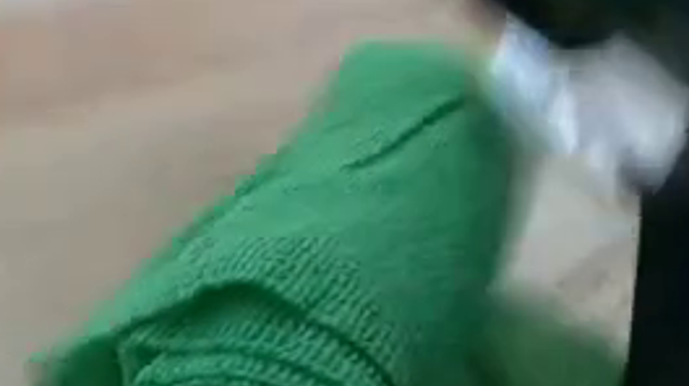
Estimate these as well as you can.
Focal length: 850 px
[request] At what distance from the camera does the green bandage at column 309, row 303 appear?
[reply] The camera is 9.5 centimetres from the green bandage at column 309, row 303.
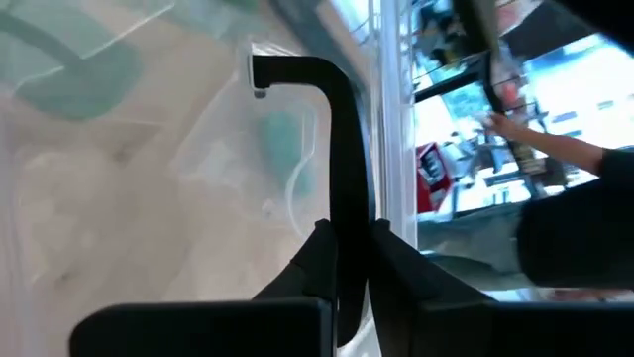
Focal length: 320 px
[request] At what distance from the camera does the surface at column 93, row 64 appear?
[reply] The camera is 27.4 centimetres from the surface at column 93, row 64.
